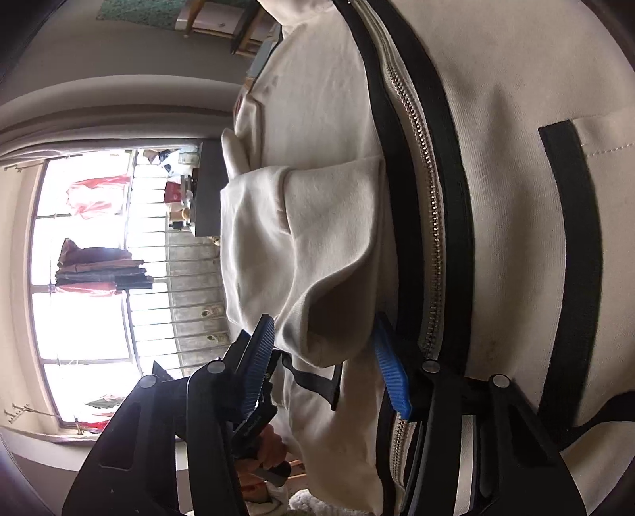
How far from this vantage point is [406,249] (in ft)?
0.368

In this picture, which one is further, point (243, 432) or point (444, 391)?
point (243, 432)

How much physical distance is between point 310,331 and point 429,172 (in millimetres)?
95

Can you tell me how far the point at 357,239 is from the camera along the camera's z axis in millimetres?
111

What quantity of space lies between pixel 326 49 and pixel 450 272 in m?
0.206

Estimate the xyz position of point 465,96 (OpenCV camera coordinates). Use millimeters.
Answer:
(64, -73, 77)

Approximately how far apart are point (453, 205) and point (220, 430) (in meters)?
0.119

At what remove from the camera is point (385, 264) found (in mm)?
113

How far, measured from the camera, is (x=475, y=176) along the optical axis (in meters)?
0.085

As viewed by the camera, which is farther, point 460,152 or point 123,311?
point 123,311

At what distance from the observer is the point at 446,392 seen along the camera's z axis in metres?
0.065

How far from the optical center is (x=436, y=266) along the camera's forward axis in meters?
0.103

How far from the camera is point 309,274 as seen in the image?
13.6 cm

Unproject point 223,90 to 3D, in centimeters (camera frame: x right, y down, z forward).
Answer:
(-65.1, -109.6, 120.8)

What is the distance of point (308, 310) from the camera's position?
0.367ft

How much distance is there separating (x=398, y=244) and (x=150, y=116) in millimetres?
1492

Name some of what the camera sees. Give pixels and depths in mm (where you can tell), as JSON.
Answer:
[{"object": "barred window", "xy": [99, 278]}, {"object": "zipper", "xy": [432, 238], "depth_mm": 104}]

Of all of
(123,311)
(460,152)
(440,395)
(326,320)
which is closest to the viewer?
(440,395)
